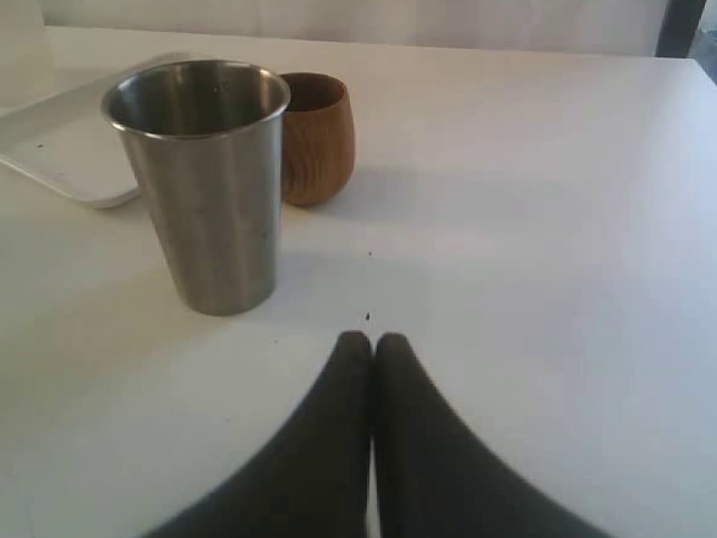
Estimate the camera's range to the wooden cup near (316, 137). Give it in mm. -> 387 millimetres
From the camera's point of view, is point (120, 484) more than 460 millimetres away? Reply YES or NO. -> NO
Assess if point (184, 363) is at a larger distance from the camera than point (349, 471). Reply YES or NO. -> YES
When you look at this picture and think about how far things are from the camera, which would you say is nearer, point (299, 250) or the tumbler near (209, 186)? -> the tumbler near (209, 186)
i need the depth for point (444, 72)
Give it in mm. -> 644 millimetres
What is the distance between the wooden cup near (316, 137) and the tumbler near (209, 186), measured point to point? Give it in mm. -> 129 millimetres
How far from the camera would you say point (463, 389) is? Give it in mm. -> 307 millimetres
